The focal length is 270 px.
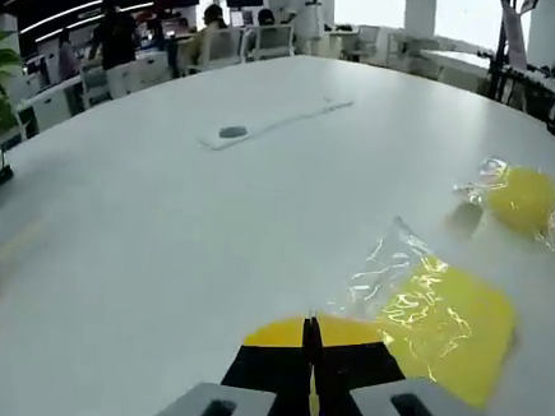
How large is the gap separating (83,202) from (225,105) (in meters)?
0.325

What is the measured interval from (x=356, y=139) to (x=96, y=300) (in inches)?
13.44

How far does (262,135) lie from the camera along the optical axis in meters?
0.364

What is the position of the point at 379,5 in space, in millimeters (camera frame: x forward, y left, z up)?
(3764, -1812, 3808)

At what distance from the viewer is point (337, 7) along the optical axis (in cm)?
437.3

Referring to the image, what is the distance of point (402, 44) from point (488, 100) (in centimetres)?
429.5

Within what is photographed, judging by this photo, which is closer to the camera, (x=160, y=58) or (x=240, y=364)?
(x=240, y=364)

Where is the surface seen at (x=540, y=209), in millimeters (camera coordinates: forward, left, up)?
(158, -236, -7)

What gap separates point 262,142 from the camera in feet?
1.137

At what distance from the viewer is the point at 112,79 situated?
1.991 meters

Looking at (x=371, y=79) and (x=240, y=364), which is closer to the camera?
(x=240, y=364)

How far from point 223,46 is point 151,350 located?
2.648 metres

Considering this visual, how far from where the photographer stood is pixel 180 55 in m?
2.654

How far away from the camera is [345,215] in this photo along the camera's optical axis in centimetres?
22.6

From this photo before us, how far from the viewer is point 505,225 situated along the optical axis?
0.191 meters

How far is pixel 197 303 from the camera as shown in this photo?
0.167 m

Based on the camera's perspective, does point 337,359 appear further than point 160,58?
No
